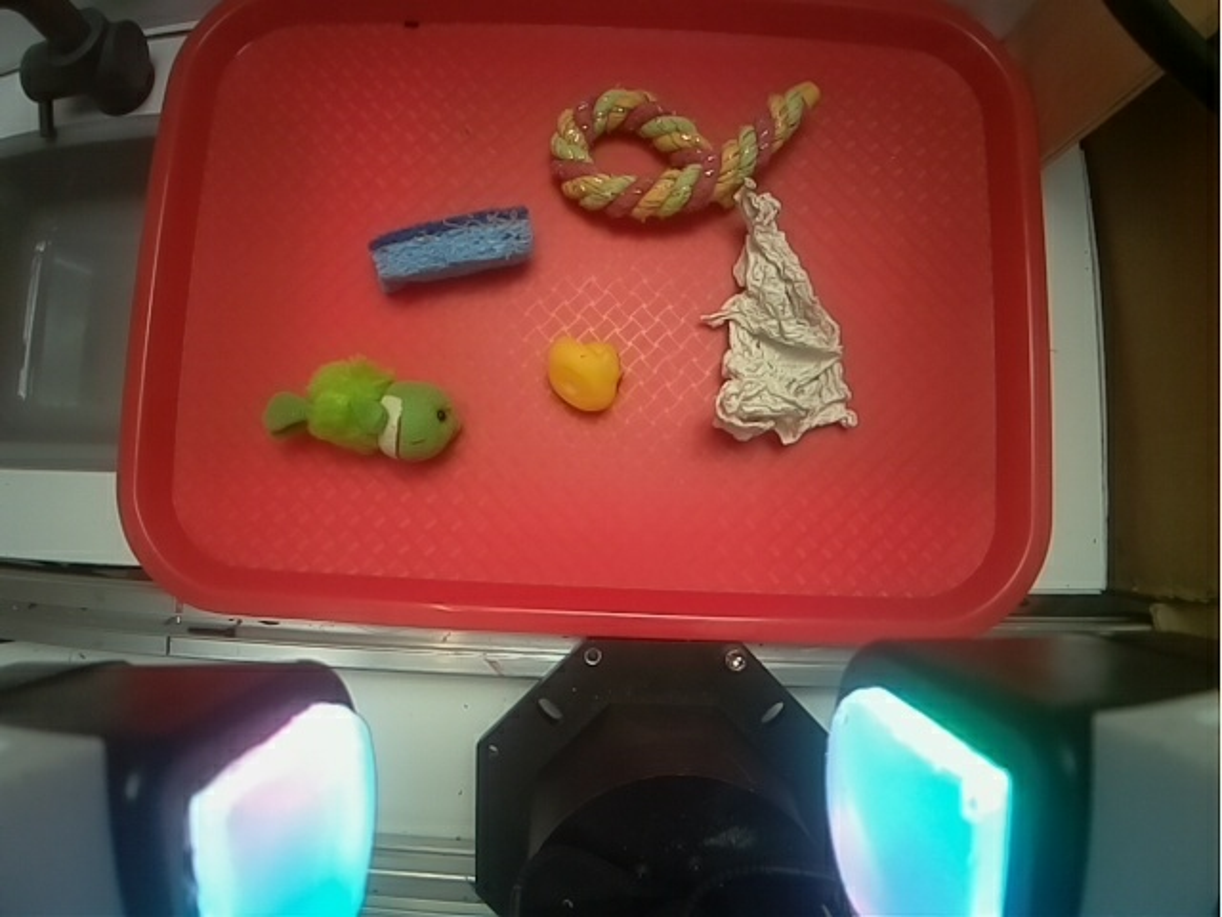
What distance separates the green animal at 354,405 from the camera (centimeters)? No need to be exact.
25 centimeters
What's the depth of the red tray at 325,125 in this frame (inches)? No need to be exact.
12 inches
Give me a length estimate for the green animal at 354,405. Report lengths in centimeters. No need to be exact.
6 centimeters
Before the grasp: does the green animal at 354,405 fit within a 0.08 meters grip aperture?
yes
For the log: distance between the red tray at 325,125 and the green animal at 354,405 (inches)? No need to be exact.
6 inches
